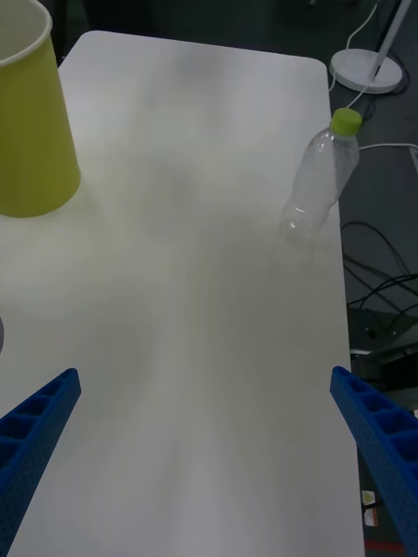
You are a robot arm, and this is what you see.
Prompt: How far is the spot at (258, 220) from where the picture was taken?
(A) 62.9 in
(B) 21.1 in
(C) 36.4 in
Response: B

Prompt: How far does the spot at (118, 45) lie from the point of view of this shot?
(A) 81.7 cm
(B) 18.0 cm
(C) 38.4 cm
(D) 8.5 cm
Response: A

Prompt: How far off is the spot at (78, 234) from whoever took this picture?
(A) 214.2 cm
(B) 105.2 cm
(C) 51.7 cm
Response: C

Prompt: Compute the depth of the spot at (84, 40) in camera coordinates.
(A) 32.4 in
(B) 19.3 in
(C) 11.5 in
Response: A

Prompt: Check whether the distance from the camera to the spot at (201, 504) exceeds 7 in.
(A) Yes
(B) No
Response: A

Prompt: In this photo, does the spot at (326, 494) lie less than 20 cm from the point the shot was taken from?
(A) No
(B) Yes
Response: A

